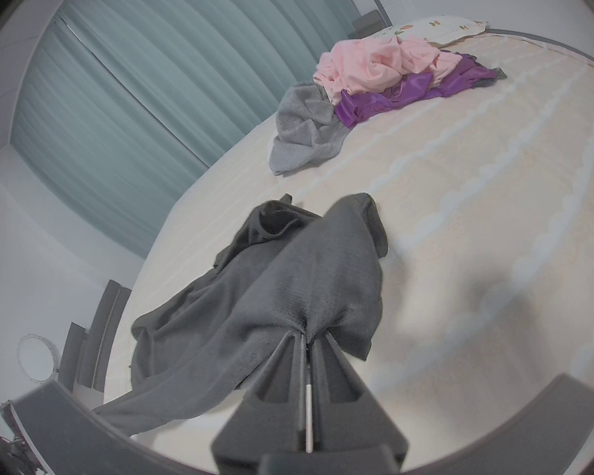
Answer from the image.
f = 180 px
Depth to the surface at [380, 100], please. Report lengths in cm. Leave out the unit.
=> 24.8
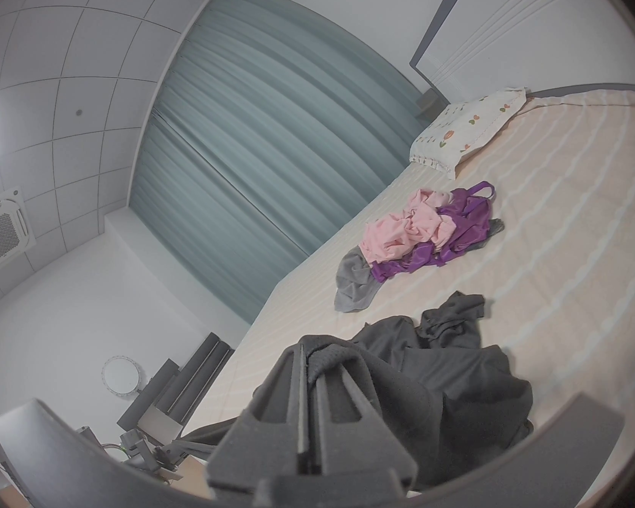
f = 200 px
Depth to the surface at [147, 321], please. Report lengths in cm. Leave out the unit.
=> 203.1
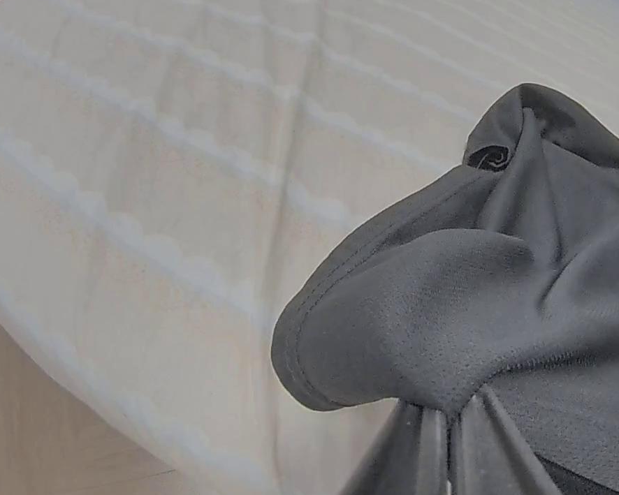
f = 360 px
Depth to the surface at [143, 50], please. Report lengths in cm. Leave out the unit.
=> 29.7
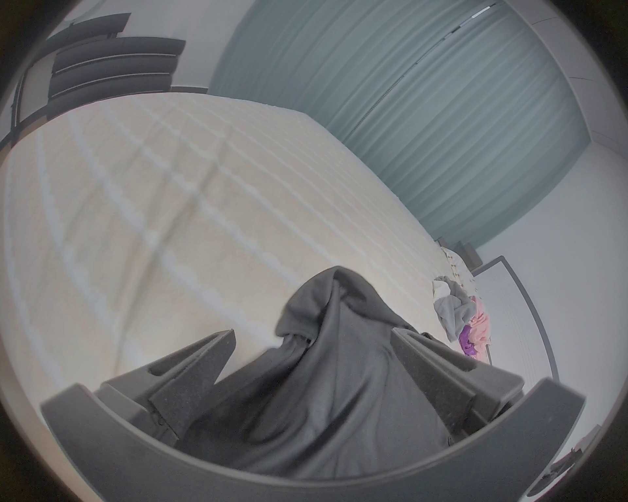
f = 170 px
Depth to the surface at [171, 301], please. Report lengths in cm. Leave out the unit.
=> 11.4
